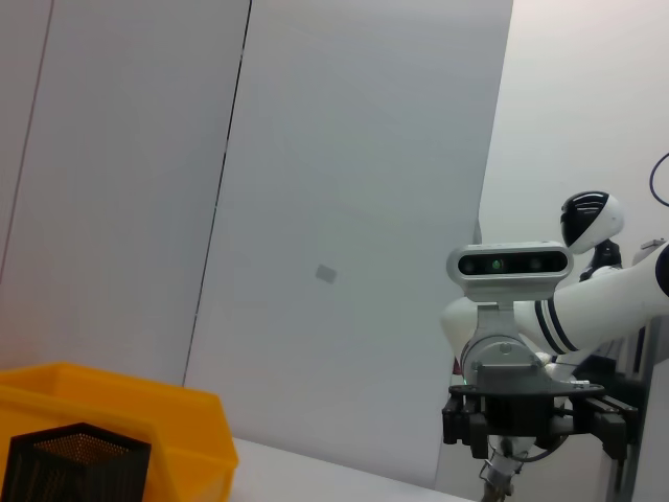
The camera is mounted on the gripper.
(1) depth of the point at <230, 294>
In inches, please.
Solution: 39.9 inches.
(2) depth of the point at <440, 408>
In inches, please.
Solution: 36.2 inches.
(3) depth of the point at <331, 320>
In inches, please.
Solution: 38.2 inches.
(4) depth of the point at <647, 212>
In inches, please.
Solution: 94.9 inches.
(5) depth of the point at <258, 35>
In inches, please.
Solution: 40.5 inches.
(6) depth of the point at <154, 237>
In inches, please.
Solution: 34.2 inches.
